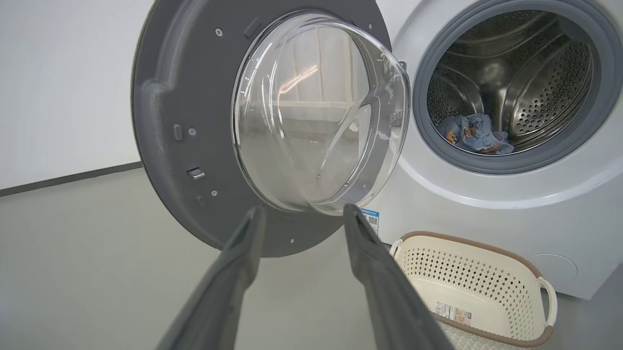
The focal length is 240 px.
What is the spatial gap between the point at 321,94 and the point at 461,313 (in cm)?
56.4

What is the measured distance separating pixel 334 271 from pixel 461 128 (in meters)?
0.50

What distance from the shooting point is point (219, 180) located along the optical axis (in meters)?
0.27

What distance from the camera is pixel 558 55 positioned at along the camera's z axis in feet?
1.82

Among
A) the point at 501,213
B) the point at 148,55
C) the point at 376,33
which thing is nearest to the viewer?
the point at 148,55

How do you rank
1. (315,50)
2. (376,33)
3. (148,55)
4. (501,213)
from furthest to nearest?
(501,213)
(376,33)
(315,50)
(148,55)

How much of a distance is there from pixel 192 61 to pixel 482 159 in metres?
0.56

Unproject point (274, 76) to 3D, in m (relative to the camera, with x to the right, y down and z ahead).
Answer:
(-0.040, -0.105, 0.266)

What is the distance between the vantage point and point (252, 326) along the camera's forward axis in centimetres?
54.6

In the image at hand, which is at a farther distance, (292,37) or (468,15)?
(468,15)

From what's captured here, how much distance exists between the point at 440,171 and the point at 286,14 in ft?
1.52

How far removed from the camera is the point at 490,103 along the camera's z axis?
2.283ft

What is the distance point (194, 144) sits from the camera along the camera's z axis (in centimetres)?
24.4

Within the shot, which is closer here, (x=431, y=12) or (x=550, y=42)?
(x=431, y=12)

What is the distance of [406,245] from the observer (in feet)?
1.88

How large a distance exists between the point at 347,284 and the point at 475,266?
0.31m

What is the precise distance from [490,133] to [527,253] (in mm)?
282

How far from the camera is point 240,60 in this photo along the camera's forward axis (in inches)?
9.83

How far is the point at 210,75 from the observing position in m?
0.24

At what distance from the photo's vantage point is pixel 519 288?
1.548 ft

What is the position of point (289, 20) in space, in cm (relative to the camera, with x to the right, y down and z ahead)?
(-2.3, -17.3, 27.0)

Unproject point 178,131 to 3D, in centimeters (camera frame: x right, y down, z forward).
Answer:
(-12.9, -3.8, 23.1)

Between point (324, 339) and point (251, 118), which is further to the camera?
point (324, 339)
